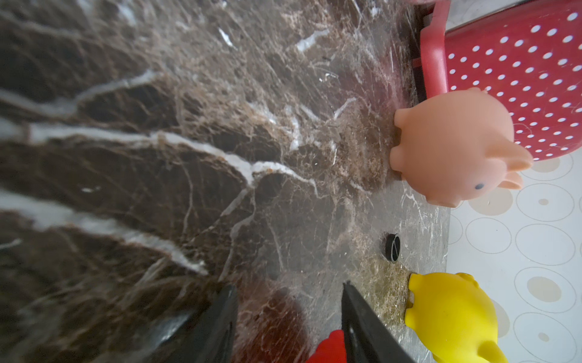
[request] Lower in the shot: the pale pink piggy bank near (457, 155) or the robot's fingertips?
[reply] The robot's fingertips
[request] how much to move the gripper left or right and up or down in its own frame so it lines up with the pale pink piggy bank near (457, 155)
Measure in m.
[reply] Right 0.164 m / up 0.020 m
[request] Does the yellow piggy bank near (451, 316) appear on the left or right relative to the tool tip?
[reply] Right
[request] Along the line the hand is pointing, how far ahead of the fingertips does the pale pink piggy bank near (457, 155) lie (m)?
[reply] ~0.123 m
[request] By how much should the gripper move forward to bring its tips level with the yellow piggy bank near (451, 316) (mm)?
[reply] ~108 mm
